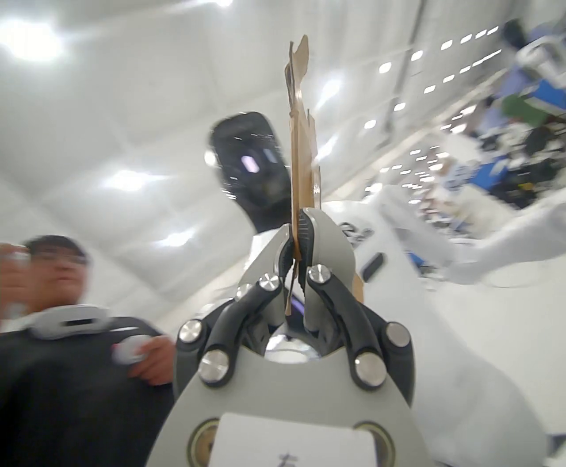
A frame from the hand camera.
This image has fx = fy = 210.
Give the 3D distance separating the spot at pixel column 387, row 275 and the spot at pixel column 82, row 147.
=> approximately 3.93 m
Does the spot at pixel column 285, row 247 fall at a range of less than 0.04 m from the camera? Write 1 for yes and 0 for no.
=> 0
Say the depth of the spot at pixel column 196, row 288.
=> approximately 4.72 m
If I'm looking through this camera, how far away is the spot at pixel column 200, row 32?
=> approximately 2.92 m
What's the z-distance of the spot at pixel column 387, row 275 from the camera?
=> approximately 0.37 m
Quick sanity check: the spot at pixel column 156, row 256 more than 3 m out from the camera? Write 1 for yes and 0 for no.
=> 1
